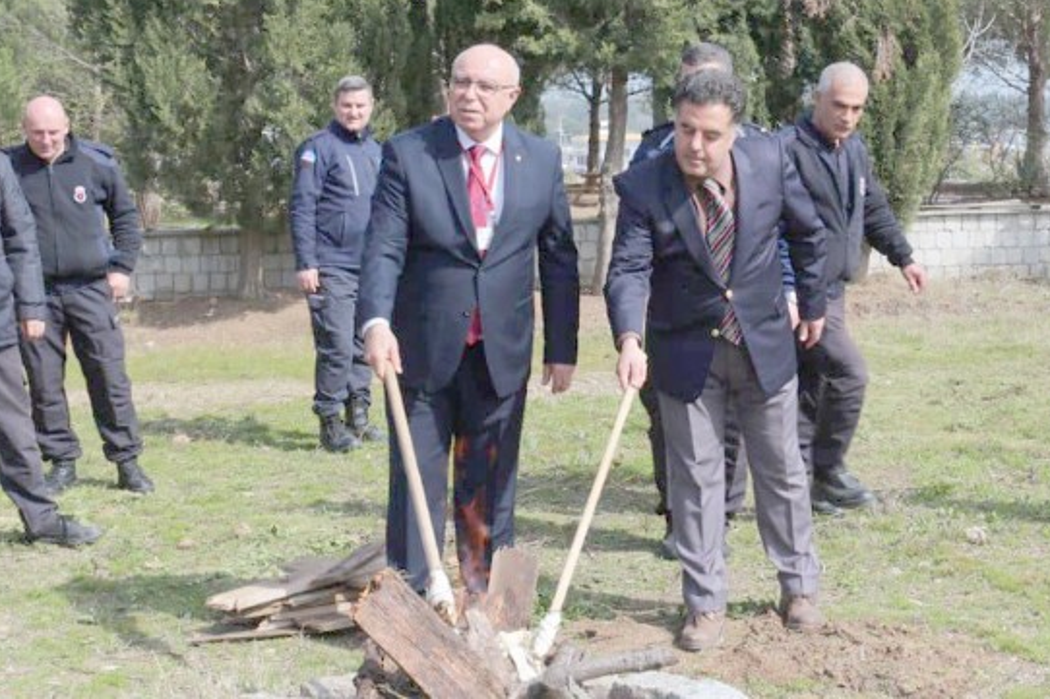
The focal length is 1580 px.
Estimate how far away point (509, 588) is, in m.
5.28
